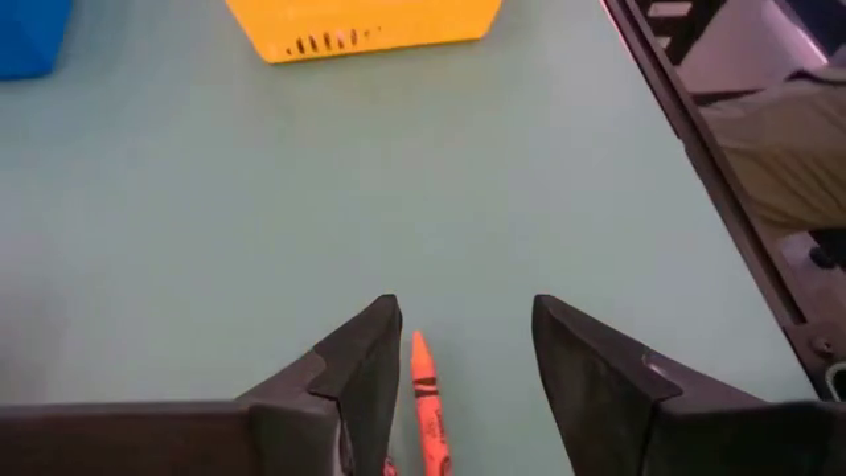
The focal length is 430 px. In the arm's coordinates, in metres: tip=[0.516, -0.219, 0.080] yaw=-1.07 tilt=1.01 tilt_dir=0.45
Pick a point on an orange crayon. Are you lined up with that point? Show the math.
Orange crayon: pixel (428, 405)
Spot straight below the gripper: (441, 395)
Offset right in the image ≈ -0.005 m
Offset up in the image ≈ -0.007 m
Image right, in the arm's axes = (cos(yaw), sin(yaw)) = (cos(-1.07), sin(-1.07)) = (0.480, -0.877)
Image up, in the arm's axes = (-sin(yaw), cos(yaw)) = (0.877, 0.480)
Move = offset right × image right + offset up × image up = -0.005 × (0.480, -0.877) + (-0.007) × (0.877, 0.480) = (-0.009, 0.001) m
Goal = tip + move = (0.516, -0.219) + (-0.009, 0.001) = (0.507, -0.218) m
Length of the move = √((-0.009)² + 0.001²) = 0.009 m
Lined up (within 0.02 m)? 0.009 < 0.02, so yes
